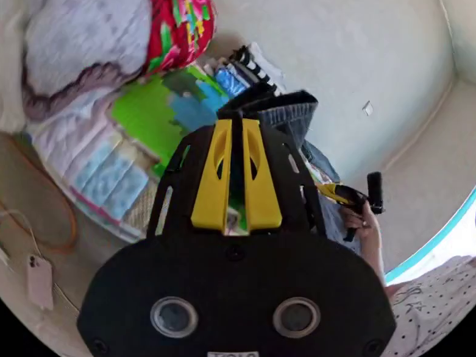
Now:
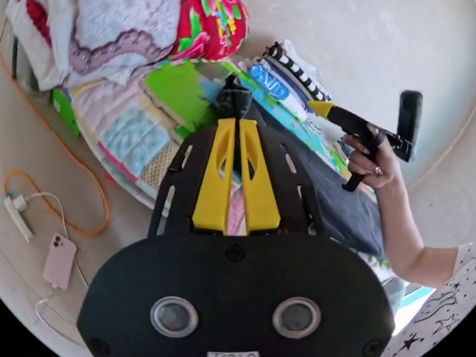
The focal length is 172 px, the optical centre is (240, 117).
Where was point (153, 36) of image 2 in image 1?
[121, 65]
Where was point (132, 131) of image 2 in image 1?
[107, 175]
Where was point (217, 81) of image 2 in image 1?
[187, 96]
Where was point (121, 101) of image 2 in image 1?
[89, 140]
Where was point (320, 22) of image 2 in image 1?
[289, 26]
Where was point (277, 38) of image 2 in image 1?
[245, 39]
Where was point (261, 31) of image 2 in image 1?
[229, 30]
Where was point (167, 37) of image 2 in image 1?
[136, 61]
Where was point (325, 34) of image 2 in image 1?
[293, 38]
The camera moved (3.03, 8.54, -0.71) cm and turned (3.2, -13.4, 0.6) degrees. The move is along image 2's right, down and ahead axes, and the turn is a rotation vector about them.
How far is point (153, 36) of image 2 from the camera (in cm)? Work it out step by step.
In image 1: (121, 65)
Lens distortion: too large to triangulate
Depth by eye ≈ 28.3 cm
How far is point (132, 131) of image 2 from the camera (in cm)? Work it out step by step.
In image 1: (107, 175)
Lens distortion: too large to triangulate
Depth by eye ≈ 26.8 cm
